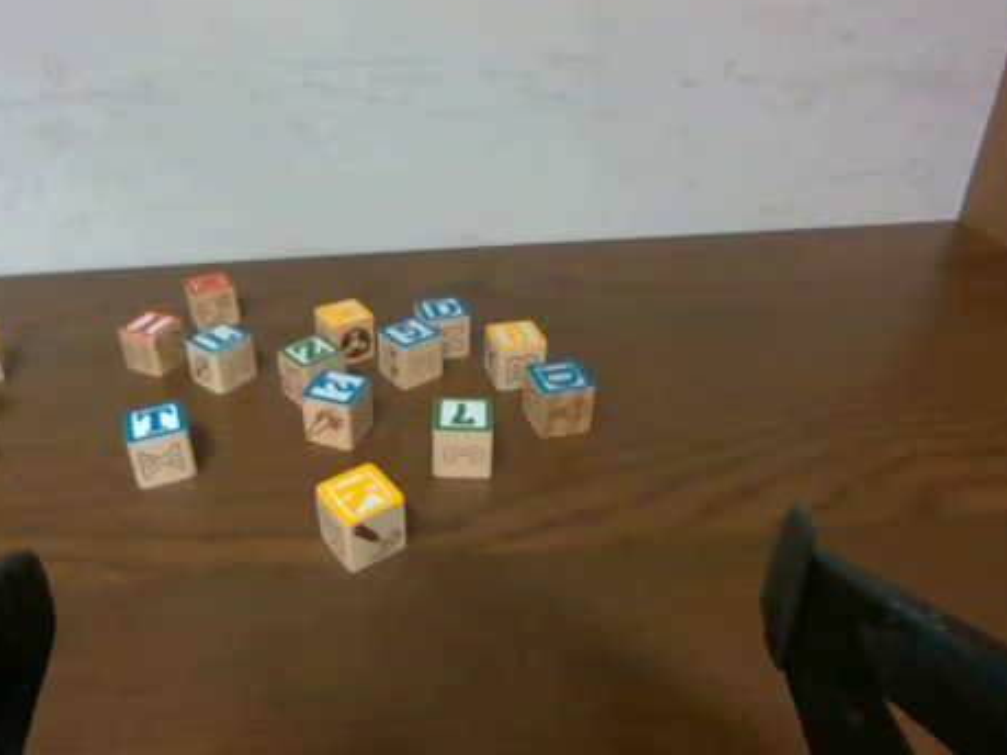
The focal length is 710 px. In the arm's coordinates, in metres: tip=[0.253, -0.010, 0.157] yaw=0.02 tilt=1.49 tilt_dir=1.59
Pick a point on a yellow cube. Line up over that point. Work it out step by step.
Yellow cube: at (360, 512)
Where the gripper would land: below the image
Offset right in the image ≈ -0.026 m
Offset up in the image ≈ 0.169 m
Image right, in the arm's axes = (cos(yaw), sin(yaw)) = (cos(0.02), sin(0.02)) = (1.000, 0.020)
Image up, in the arm's axes = (-sin(yaw), cos(yaw)) = (-0.020, 1.000)
Move = offset right · image right + offset up · image up = -0.026 · (1.000, 0.020) + 0.169 · (-0.020, 1.000) = (-0.029, 0.168) m
New position = tip + move = (0.253, -0.010) + (-0.029, 0.168) = (0.224, 0.158) m
Length of the move = √((-0.029)² + 0.168²) = 0.170 m
Lined up to begin with (within 0.02 m)? 0.170 ≥ 0.02, so no
